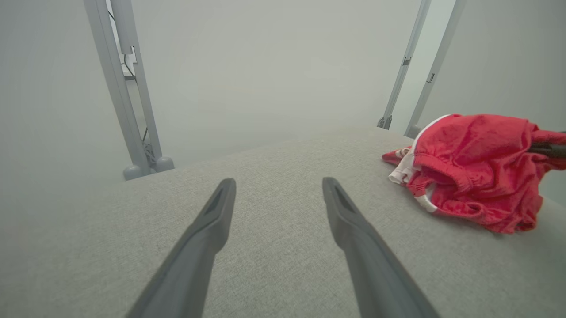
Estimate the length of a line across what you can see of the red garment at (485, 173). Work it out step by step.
Actual size ≈ 12.5 cm
Endpoints: (471, 220), (503, 116)
Apparent size = √((503 − 471)² + (220 − 116)²) = 109 px
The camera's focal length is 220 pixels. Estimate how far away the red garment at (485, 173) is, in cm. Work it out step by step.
Distance from the camera = focal length × actual size ÷ apparent size = 220 × 12.5 ÷ 109 = 25.2 cm
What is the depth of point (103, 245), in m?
0.200
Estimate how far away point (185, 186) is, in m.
0.293
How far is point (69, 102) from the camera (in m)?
0.409
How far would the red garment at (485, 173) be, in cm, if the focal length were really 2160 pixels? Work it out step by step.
Distance from the camera = focal length × actual size ÷ apparent size = 2160 × 12.5 ÷ 109 = 247.7 cm
